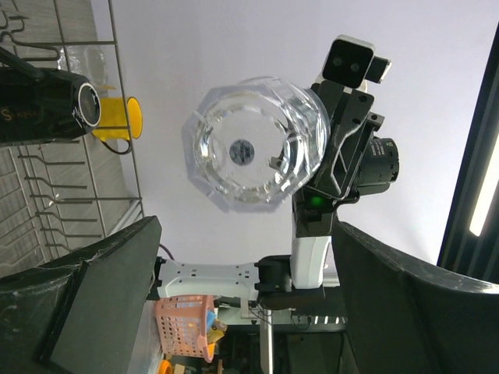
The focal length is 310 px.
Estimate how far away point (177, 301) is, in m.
0.997
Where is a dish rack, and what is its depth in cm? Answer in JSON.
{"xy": [70, 194], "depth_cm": 55.5}
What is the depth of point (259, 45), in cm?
72.5
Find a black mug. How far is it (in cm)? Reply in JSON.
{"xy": [49, 105], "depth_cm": 29.9}
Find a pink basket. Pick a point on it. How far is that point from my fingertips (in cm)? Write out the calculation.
Where the fingertips would meet: pixel (245, 222), depth ≈ 14.9 cm
Pink basket: pixel (182, 315), depth ≈ 98.6 cm
Forward = object depth − fingertip depth = 98.6 − 14.9 = 83.7 cm
Right of the fingertips ≈ -21.6 cm
Down from the fingertips ≈ 39.6 cm
Total distance = √(forward² + right² + down²) = √(83.7² + (-21.6)² + 39.6²) = 95.1 cm
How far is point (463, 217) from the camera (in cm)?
240.7
